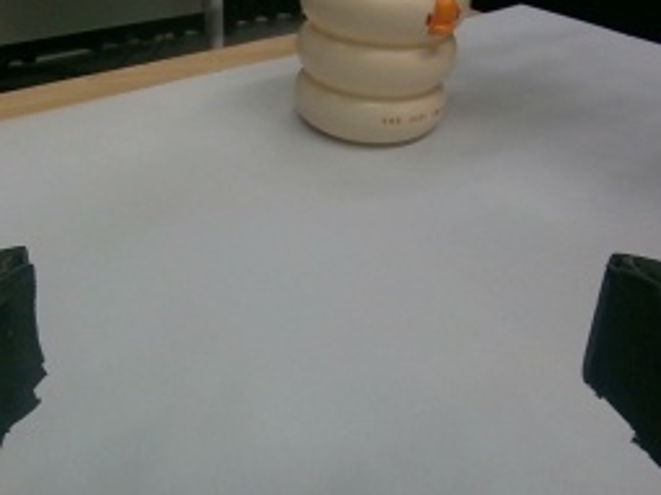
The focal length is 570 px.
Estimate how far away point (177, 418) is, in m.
0.20
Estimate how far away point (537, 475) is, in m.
0.19
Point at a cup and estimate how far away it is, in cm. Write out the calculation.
Location: (379, 50)
Edges: (296, 41), (454, 55)
Apparent size = sqrt((454 - 296)^2 + (55 - 41)^2) = 159 px
Real size ≈ 9.7 cm
Depth = focal length * real size / apparent size = 570 * 9.7 / 159 = 34.8 cm
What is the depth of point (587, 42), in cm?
54.1
